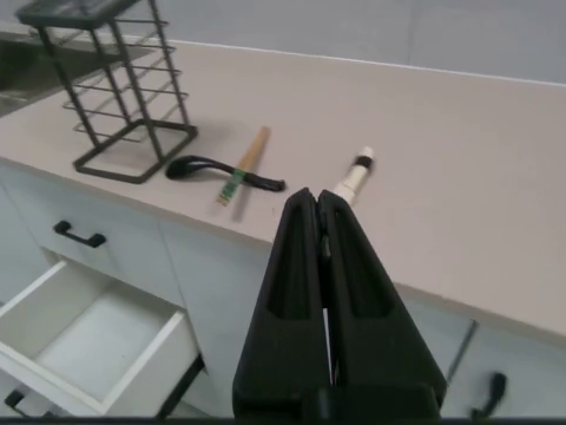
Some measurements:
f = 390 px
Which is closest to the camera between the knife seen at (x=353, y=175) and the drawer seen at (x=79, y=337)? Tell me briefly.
The closer one is the knife.
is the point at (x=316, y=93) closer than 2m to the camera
yep
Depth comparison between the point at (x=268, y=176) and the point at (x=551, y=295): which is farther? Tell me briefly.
That would be the point at (x=268, y=176).
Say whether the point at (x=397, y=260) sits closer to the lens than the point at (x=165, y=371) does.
yep
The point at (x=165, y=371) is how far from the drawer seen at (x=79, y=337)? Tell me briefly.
Approximately 0.264m.
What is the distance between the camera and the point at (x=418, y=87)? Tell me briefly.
The depth is 0.742m.
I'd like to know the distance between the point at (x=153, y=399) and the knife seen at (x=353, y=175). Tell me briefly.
About 0.509m apart.
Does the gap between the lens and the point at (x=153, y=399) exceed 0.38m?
yep
